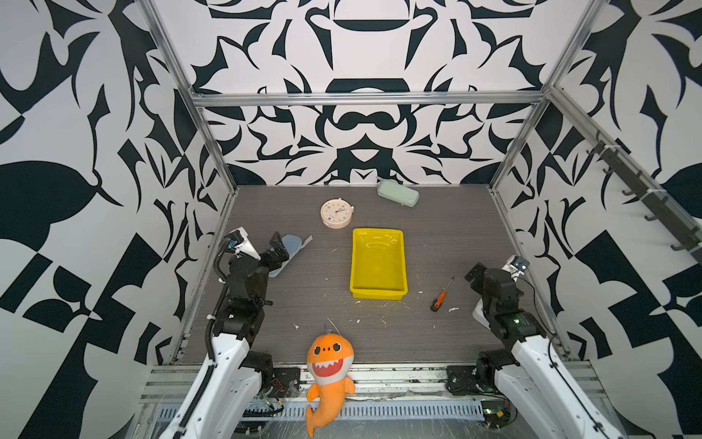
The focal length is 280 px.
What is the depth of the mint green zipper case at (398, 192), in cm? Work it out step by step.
Actual size ≈ 19.3 cm
Opposite edges: (377, 183), (418, 201)
Apparent size = √((418 - 377)² + (201 - 183)²) = 45 px
Distance from the camera = focal length · actual size / apparent size = 280 · 19.3 / 45 = 120.1 cm
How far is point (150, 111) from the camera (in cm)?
78.0
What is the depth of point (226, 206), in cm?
123.3
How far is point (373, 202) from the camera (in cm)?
117.5
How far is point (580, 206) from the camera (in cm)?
81.8
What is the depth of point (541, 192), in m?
0.988
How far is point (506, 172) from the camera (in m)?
1.186
